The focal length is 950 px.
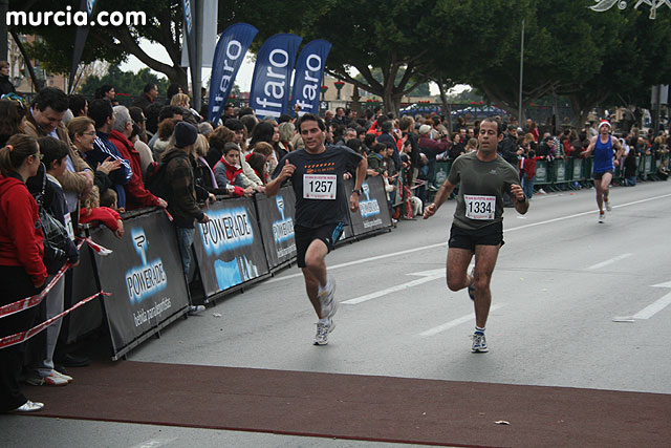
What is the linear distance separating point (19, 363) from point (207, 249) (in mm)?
4165

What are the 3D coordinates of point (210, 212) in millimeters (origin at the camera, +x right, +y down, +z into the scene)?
(-1431, -132, 10859)

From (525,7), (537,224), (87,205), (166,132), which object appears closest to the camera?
(87,205)

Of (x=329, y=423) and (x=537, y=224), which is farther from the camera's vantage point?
(x=537, y=224)

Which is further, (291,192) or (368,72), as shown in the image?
(368,72)

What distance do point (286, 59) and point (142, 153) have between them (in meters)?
9.11

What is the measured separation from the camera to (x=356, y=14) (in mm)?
45000

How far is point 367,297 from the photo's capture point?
11016 mm

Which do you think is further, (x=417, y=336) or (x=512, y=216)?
(x=512, y=216)

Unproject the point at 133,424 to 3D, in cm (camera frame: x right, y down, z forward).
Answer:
(-131, 130, 618)

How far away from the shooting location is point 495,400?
672cm

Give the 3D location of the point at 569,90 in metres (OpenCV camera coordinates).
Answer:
(15.45, -8.78, 62.69)

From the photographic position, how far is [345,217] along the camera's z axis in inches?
350

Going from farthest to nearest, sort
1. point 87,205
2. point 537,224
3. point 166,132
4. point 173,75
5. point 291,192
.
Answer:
point 173,75
point 537,224
point 291,192
point 166,132
point 87,205

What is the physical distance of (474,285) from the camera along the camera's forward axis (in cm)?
839

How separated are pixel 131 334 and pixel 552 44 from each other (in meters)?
50.7

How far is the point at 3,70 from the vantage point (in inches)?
506

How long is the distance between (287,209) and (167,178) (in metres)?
4.27

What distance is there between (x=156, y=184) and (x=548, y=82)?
171 ft

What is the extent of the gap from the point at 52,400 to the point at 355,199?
133 inches

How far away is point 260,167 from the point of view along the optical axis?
1324cm

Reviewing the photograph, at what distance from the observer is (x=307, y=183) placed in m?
8.75

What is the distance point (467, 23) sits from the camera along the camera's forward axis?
1810 inches
